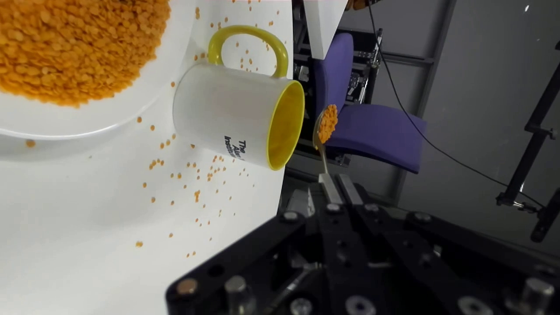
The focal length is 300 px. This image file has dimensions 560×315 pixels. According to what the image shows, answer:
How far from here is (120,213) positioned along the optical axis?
0.240 meters

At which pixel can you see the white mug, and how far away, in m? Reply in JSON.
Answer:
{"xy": [223, 107], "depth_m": 0.244}

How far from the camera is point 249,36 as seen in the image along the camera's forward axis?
34.9 cm

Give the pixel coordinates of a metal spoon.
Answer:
(323, 152)

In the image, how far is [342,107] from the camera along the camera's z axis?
1.797 meters

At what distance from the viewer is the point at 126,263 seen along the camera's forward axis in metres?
0.261

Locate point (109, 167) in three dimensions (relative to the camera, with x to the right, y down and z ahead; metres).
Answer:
(-0.121, 0.008, 0.217)

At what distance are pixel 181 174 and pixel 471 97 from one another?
2.869 m

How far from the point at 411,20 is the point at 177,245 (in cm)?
294.8

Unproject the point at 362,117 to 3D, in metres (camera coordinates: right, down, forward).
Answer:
(0.480, -0.221, 1.652)

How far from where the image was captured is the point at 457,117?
2.572 meters

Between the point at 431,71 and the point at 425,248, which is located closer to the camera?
the point at 425,248

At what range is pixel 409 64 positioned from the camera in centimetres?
267.7

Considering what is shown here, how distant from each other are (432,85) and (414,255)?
9.599 feet

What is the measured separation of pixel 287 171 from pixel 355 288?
2.725 meters

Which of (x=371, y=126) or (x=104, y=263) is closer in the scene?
(x=104, y=263)

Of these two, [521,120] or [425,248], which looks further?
[521,120]

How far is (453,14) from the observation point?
8.219 feet

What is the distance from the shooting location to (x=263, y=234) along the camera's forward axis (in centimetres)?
10.8
